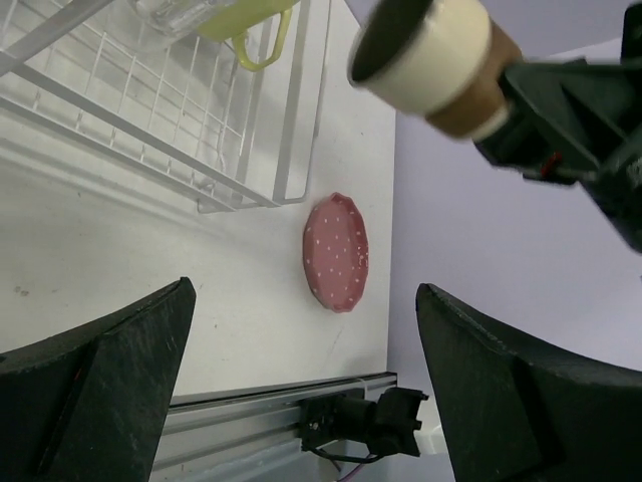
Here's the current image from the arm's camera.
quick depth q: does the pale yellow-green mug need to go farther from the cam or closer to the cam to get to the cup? Closer
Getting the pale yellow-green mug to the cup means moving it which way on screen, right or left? Right
